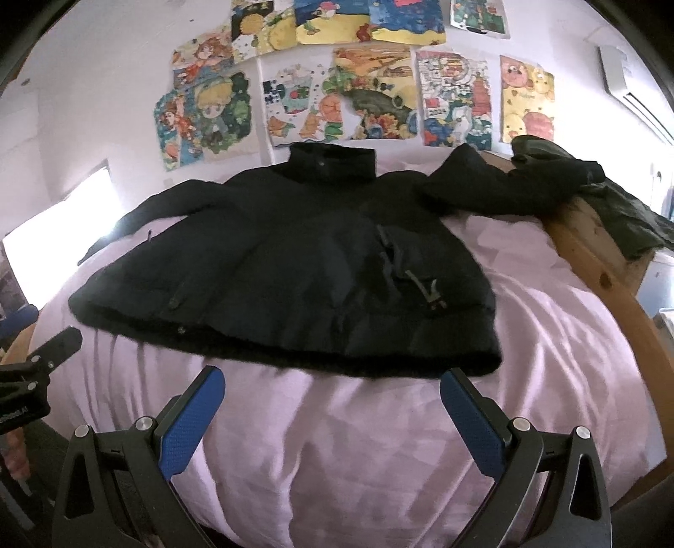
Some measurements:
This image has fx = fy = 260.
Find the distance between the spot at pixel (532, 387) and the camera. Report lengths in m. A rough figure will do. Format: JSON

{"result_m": 0.15}

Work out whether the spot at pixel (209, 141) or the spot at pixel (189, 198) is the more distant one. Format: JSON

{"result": "spot at pixel (209, 141)"}

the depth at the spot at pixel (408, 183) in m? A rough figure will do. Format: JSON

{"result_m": 0.54}

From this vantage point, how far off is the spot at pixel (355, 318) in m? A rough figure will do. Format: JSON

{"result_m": 0.20}

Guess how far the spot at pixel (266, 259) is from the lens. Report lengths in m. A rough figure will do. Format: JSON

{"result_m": 0.24}

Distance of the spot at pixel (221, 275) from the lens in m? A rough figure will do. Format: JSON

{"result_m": 0.24}

